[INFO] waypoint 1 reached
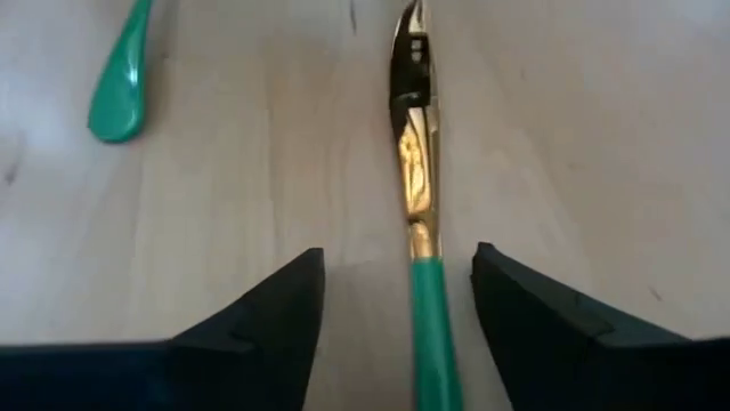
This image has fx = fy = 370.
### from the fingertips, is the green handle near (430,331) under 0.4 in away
No

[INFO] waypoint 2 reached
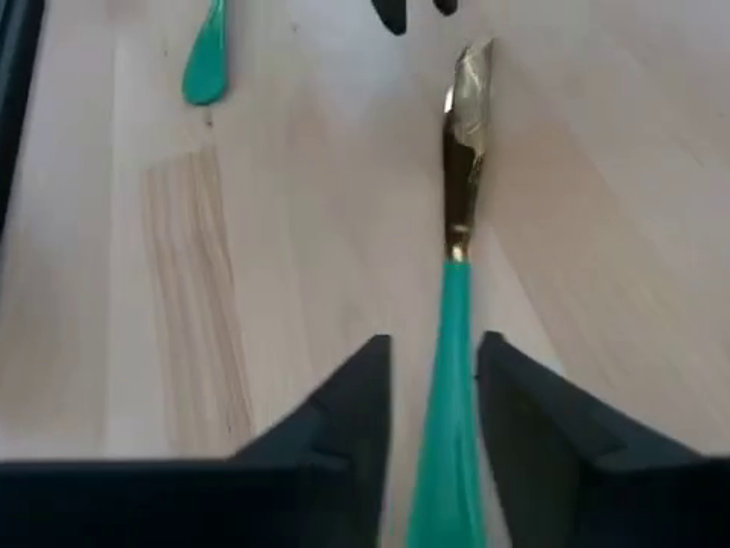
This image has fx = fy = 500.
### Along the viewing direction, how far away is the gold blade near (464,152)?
About 6.9 in

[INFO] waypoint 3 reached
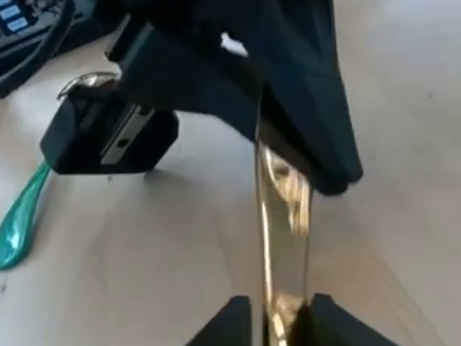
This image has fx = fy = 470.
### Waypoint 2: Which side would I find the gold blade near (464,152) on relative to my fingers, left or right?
Right

